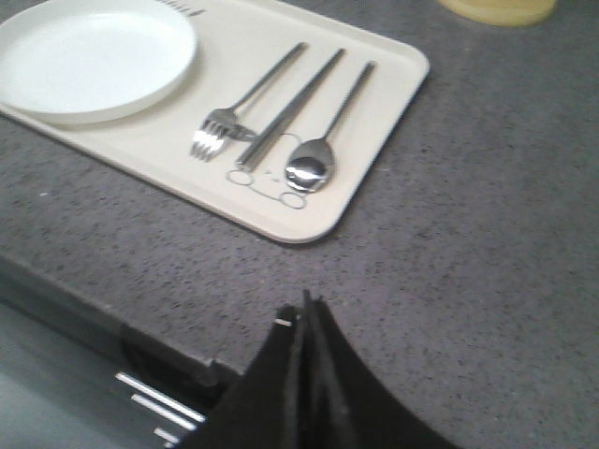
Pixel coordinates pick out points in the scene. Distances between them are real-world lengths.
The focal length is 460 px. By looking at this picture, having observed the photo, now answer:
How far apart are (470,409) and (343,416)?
0.752 ft

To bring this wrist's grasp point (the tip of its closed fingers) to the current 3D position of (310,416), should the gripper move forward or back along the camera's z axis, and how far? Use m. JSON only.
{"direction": "back", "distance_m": 0.022}

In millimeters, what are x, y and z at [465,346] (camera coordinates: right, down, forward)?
(104, 82, 285)

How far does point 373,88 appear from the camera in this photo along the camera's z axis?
0.434 m

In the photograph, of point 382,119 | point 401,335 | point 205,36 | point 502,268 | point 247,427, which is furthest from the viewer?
point 205,36

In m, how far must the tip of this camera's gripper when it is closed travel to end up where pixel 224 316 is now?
0.181

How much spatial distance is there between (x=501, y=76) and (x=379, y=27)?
13.8 cm

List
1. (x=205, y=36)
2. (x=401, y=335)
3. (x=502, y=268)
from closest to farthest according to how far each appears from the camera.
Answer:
(x=401, y=335)
(x=502, y=268)
(x=205, y=36)

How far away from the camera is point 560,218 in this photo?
1.157 feet

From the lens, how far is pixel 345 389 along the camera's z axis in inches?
2.98

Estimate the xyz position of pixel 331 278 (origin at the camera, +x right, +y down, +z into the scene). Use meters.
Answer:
(0.024, 0.043, 0.309)

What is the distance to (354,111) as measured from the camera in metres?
0.413

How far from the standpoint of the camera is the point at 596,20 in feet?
1.793

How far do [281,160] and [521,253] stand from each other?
19.1 centimetres

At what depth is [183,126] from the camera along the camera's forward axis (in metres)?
0.386

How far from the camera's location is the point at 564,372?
27.9 centimetres

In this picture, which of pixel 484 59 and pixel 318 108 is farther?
pixel 484 59

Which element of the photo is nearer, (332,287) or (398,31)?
(332,287)

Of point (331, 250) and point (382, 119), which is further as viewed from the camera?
point (382, 119)

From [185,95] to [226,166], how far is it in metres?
0.093

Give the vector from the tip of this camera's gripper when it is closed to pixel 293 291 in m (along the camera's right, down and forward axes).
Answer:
(-0.005, 0.019, 0.185)

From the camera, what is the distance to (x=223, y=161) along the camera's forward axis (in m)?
0.365

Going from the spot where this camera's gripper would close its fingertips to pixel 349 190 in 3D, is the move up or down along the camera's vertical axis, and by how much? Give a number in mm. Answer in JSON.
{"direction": "up", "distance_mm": 49}

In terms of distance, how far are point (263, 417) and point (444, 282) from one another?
26.6cm

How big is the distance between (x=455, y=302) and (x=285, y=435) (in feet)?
0.865

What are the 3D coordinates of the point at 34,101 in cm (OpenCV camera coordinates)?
(-21.8, -9.3, 38.7)

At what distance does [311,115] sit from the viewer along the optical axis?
1.332ft
